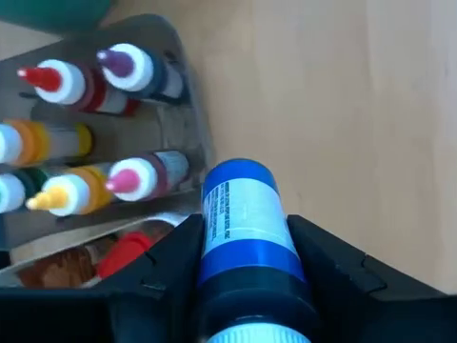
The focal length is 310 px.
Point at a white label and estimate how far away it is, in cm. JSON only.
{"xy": [243, 208], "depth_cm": 9.5}
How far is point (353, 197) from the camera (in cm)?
27.2
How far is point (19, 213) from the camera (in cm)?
27.9
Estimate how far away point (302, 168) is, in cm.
27.6
